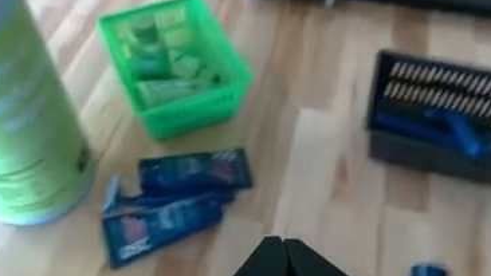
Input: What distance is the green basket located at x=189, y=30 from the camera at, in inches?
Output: 19.2 in.
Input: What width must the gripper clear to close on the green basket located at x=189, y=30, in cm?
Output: 11.4 cm.
